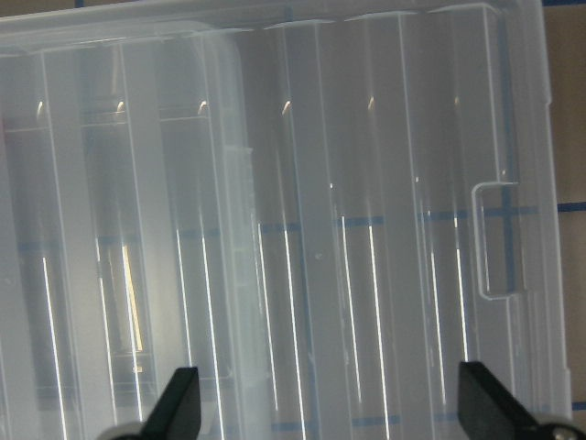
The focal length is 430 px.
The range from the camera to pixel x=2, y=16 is 478 mm.
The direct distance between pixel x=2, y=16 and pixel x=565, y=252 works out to 700 mm.
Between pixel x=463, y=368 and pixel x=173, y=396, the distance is 93 mm.
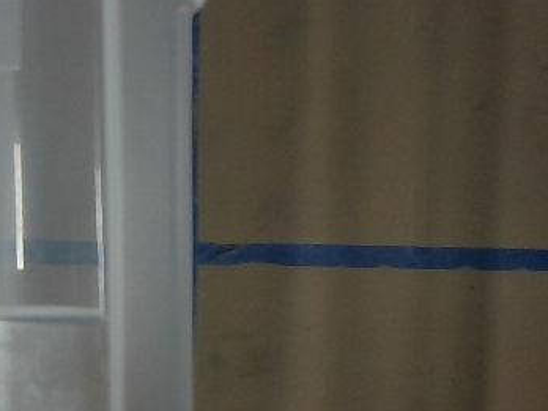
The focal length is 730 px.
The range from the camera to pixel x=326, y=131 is 308 mm.
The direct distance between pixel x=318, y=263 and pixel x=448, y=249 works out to 56 mm.
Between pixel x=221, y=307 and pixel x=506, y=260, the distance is 126 mm.
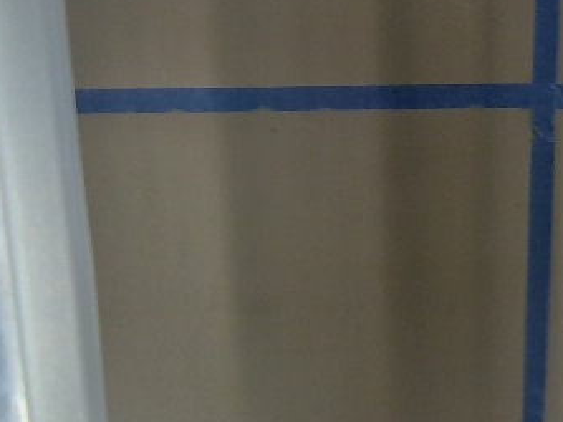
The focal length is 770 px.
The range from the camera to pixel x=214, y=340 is 341 mm.
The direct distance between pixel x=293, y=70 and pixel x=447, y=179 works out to 78 mm.
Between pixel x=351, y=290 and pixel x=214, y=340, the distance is 64 mm.
